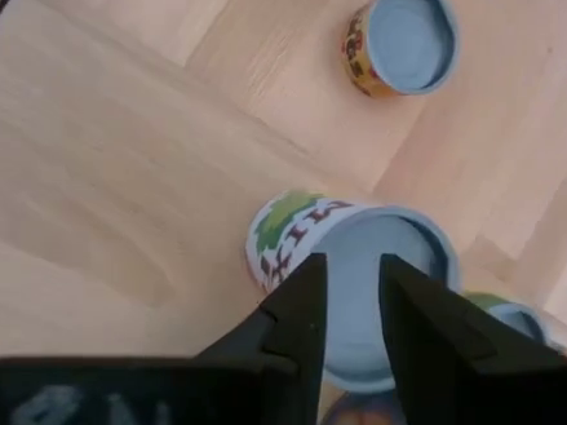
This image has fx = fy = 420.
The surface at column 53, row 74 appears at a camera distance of 179 mm.
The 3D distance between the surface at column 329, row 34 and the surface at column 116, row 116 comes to 141 mm.
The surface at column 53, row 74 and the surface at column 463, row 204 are 262 mm apart.
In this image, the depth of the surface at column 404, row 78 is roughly 244 mm.
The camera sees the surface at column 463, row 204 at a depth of 298 mm.
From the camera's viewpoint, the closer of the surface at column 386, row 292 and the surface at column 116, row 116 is the surface at column 386, row 292.
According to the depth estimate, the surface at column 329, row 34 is 257 mm from the camera.
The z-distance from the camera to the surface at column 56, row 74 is 179 mm.
